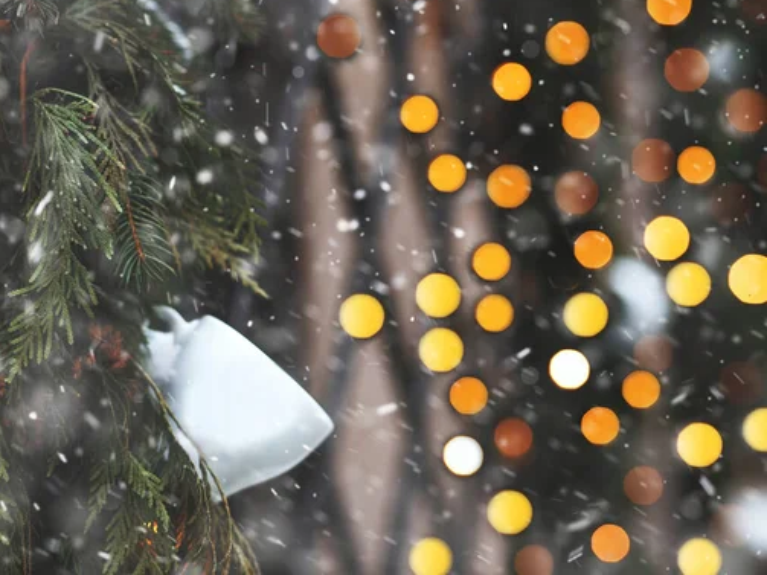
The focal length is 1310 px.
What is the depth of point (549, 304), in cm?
53.7
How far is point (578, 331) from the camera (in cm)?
53.4
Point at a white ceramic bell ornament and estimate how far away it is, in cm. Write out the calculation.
Location: (234, 401)
Edge pixels: (157, 308), (296, 464)
Size in pixels = sqrt((296 - 157)^2 + (464 - 308)^2) = 209 px
Real size: about 8.5 cm
Depth = focal length * real size / size in pixels = 1310 * 8.5 / 209 = 53.3 cm
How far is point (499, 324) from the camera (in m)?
0.54
